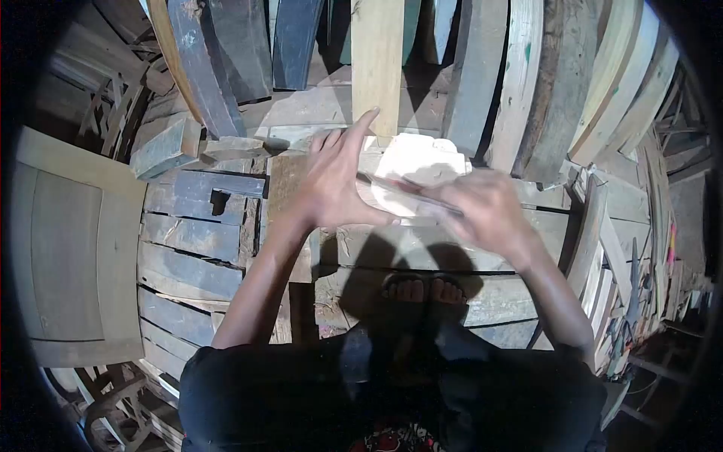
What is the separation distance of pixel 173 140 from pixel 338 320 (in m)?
0.647

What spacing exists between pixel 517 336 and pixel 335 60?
98.7 cm

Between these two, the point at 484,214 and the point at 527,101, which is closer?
the point at 484,214

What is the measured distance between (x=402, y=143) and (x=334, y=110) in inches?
12.98

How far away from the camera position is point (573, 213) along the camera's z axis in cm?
53.8

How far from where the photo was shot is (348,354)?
25.3cm

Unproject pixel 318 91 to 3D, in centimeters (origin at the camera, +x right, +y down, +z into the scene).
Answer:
(-13.8, -38.0, 57.6)

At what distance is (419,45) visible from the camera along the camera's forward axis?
0.547 metres

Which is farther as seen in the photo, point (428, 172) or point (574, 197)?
point (574, 197)

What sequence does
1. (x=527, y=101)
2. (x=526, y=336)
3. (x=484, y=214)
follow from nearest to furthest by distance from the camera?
1. (x=484, y=214)
2. (x=527, y=101)
3. (x=526, y=336)

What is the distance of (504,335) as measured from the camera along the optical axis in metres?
0.525

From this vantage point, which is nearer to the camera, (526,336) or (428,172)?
(428,172)

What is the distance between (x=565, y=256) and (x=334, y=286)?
0.715 m

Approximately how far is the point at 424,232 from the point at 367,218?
286mm

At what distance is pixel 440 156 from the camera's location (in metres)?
0.337

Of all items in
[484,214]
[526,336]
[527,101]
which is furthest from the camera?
[526,336]

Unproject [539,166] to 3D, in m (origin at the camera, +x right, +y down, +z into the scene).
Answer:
(0.445, -0.148, 0.462)

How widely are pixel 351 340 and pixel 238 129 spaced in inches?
23.03

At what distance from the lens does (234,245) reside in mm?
565

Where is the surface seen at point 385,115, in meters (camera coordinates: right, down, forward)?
(0.045, -0.263, 0.517)

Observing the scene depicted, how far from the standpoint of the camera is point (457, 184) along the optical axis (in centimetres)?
22.4

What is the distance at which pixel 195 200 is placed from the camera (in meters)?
0.518

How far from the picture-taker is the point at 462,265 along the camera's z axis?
1.806 feet
